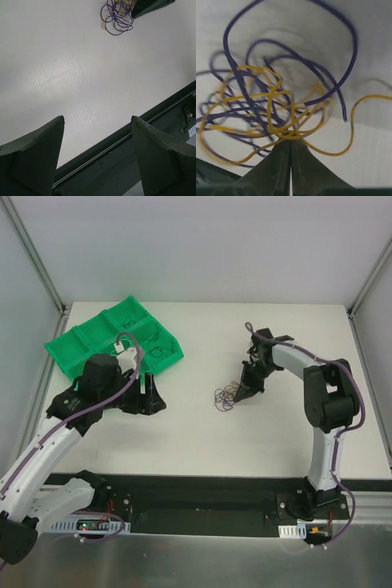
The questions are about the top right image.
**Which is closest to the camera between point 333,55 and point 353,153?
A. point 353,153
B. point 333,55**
B

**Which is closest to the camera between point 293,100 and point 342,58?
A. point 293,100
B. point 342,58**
B

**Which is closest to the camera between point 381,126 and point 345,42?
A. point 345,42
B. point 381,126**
A

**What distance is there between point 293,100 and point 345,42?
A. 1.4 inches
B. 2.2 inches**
B

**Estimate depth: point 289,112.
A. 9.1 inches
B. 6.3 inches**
B

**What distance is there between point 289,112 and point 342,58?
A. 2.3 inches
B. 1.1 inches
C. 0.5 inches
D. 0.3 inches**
A

